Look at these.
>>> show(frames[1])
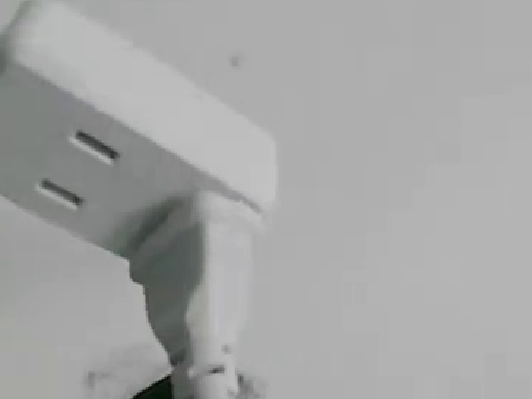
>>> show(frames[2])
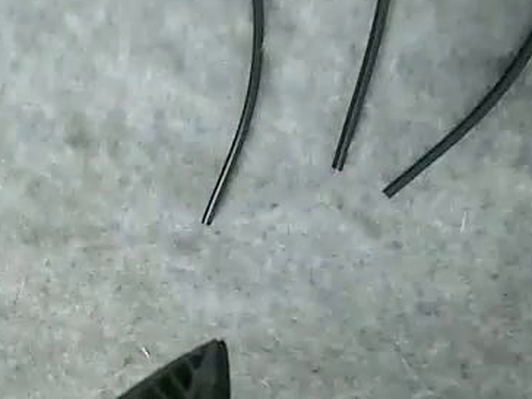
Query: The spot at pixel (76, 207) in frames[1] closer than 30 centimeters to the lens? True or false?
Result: True.
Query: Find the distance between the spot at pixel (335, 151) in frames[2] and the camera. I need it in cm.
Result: 21.7
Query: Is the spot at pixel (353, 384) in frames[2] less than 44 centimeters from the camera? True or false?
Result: True.
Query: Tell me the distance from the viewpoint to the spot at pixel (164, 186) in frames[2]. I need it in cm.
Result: 22.0
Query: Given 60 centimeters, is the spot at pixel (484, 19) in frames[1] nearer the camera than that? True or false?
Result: True.
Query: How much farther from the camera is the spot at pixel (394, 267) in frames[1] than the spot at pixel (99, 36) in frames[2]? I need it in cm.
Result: 6.4
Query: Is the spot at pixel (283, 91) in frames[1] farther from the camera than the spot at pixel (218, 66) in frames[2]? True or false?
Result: True.
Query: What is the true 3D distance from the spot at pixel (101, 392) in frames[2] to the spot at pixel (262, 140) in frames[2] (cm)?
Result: 11.0
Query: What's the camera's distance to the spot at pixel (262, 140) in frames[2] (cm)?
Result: 21.7
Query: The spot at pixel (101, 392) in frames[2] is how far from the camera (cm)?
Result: 23.9
